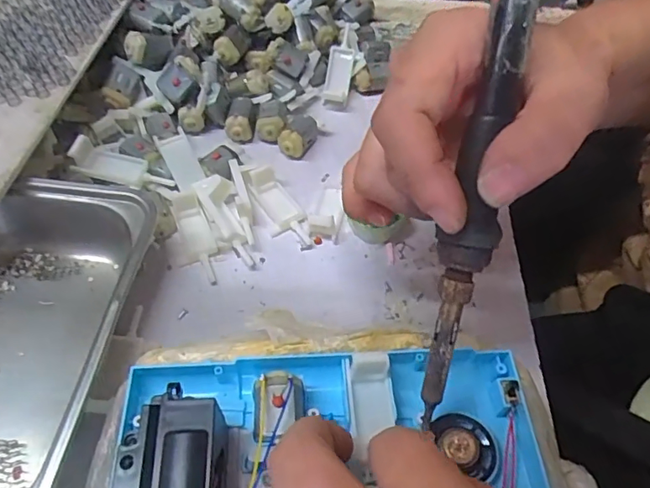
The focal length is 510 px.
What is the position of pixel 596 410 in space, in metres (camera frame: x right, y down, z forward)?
(0.164, 0.100, 0.307)

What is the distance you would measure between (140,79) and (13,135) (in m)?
0.099

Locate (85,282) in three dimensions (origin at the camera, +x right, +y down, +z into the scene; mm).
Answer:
(-131, 21, 278)

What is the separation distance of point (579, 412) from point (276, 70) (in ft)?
0.982

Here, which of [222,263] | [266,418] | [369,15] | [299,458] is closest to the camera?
[299,458]

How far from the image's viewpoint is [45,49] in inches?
12.14

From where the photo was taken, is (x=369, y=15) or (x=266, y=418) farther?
(x=369, y=15)

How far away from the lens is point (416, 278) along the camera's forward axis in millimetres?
293

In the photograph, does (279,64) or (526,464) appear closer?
(526,464)

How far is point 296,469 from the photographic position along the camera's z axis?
0.477ft

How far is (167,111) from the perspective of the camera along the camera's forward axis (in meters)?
0.341

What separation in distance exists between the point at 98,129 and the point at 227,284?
0.460ft

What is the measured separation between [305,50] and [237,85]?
57 millimetres

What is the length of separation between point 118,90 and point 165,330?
167 mm

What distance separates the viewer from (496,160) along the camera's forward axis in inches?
6.58

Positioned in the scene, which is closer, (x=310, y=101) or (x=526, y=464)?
(x=526, y=464)

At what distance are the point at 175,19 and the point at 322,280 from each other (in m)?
0.220

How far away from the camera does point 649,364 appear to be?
0.319 metres

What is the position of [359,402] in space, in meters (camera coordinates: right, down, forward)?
(0.014, 0.066, 0.211)

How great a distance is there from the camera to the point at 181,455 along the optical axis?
167mm

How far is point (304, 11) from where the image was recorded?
382mm

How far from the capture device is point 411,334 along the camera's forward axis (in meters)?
0.226

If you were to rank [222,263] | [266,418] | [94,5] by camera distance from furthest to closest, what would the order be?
1. [94,5]
2. [222,263]
3. [266,418]
